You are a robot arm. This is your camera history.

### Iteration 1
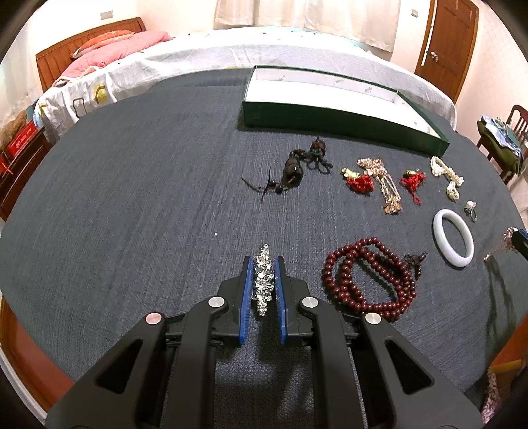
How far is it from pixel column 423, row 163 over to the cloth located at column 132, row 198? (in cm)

roughly 36.2 cm


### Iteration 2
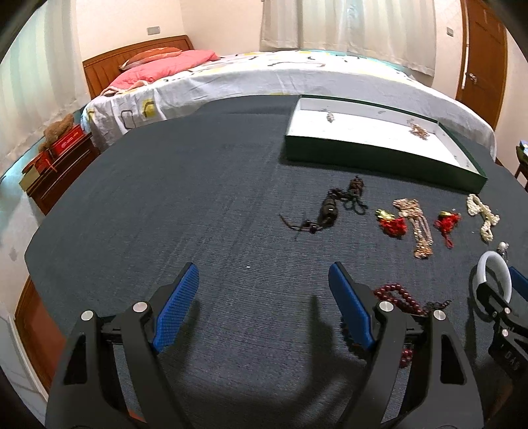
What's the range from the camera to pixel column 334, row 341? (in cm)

About 11.0 cm from the camera.

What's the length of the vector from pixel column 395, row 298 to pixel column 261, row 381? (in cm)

Roughly 11.1 cm.

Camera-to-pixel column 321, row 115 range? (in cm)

Somewhere near 35.2 cm.


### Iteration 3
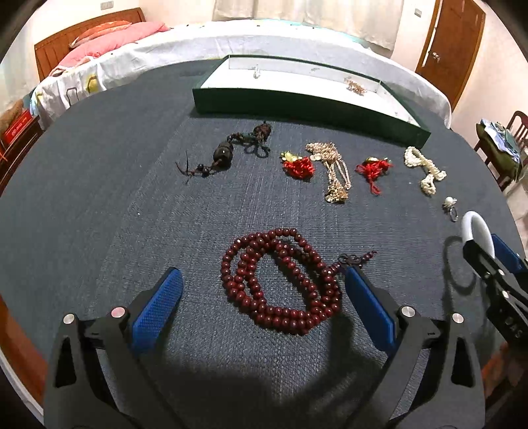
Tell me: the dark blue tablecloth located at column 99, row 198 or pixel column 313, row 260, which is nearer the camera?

Going with pixel column 313, row 260.

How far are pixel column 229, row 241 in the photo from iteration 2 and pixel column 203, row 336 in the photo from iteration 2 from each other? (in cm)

Roughly 8.4 cm.

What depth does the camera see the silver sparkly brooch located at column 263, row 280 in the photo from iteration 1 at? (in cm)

It's about 11.7 cm away.

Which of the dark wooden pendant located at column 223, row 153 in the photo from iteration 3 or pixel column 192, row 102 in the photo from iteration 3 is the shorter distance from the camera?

The dark wooden pendant located at column 223, row 153 in the photo from iteration 3, by the look of it.

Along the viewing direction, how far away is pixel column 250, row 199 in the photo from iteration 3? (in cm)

I'd say 15.2 cm.

